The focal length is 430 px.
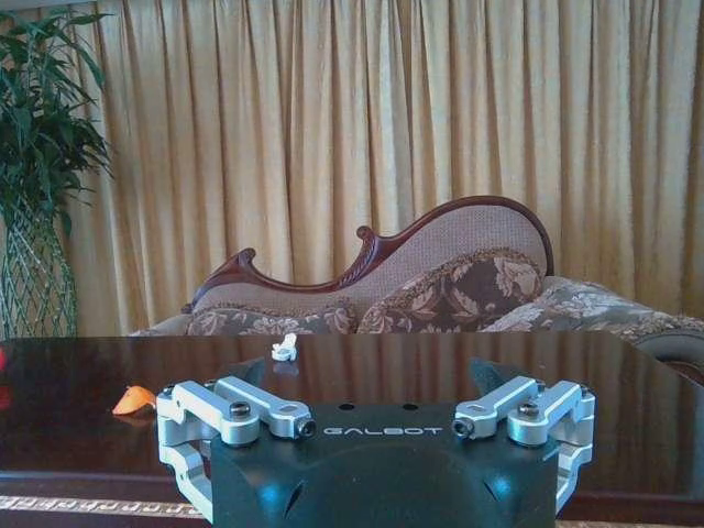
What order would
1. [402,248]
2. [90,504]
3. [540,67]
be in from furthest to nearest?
[540,67], [402,248], [90,504]

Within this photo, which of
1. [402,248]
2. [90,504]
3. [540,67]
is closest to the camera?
[90,504]

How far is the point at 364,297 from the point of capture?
6.237ft

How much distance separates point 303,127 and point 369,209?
0.619m

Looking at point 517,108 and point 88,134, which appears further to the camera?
point 517,108

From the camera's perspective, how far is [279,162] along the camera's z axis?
2.447 metres

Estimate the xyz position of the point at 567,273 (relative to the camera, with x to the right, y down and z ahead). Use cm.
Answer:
(122.2, 3.6, 238.2)

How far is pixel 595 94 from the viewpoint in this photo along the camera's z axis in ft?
7.460

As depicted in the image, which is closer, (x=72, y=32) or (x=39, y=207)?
(x=39, y=207)

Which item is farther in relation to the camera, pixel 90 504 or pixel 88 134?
pixel 88 134

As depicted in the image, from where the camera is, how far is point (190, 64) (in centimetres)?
247.2

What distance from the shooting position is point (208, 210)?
2570 mm

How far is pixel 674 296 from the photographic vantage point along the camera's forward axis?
2338mm

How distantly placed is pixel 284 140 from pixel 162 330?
1256 millimetres

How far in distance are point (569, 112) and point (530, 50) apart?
0.395 metres

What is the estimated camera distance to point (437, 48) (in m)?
2.315

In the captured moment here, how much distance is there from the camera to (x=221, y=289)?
2.011 meters

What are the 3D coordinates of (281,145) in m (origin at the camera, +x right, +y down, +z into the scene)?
(-0.375, -0.687, 2.436)

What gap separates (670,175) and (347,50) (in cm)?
187.2

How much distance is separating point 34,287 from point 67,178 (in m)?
0.549

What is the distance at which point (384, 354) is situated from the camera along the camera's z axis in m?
0.666

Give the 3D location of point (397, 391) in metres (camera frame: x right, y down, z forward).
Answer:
(0.063, 0.155, 0.536)

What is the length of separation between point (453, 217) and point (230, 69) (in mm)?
1579
